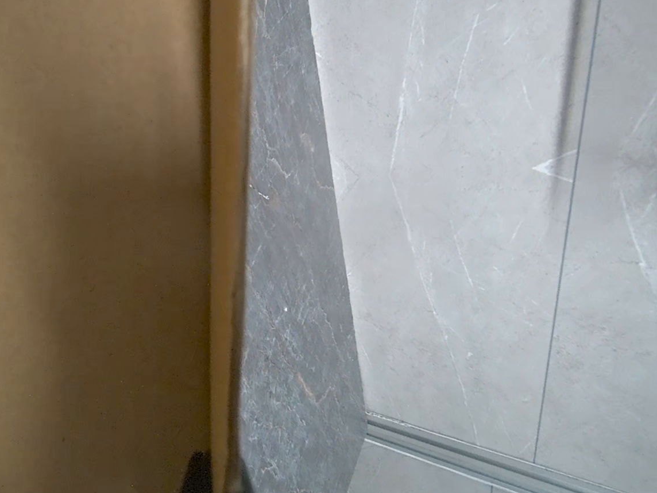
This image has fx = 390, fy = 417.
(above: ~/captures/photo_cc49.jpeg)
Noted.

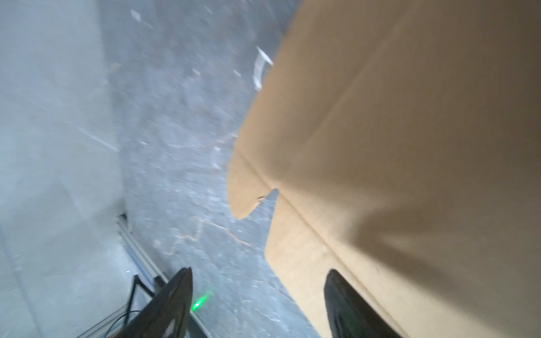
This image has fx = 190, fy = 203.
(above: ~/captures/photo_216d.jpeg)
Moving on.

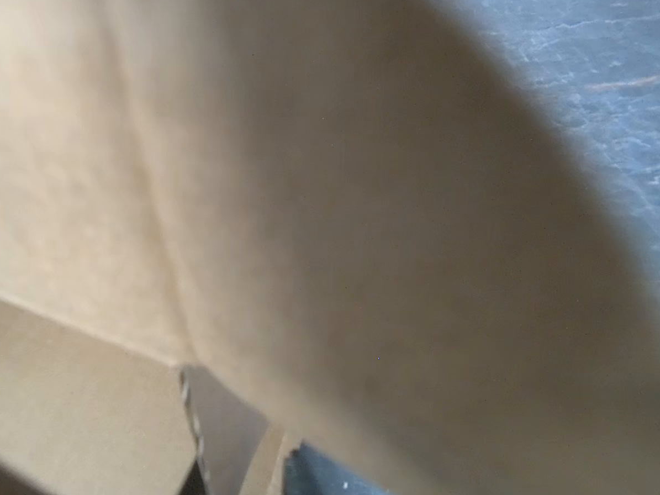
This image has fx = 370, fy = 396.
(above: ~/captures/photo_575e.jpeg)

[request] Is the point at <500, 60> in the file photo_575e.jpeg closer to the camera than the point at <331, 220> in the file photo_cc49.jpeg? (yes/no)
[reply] yes
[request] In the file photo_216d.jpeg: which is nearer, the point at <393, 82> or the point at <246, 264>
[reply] the point at <393, 82>
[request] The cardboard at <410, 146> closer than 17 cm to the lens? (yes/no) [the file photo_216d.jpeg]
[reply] yes
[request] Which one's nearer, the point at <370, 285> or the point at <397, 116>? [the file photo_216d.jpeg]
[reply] the point at <397, 116>
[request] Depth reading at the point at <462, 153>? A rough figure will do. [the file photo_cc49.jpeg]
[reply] 47 cm
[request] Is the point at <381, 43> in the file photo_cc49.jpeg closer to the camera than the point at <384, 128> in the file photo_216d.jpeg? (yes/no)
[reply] no
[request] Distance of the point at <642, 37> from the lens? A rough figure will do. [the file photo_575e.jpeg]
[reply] 40 cm
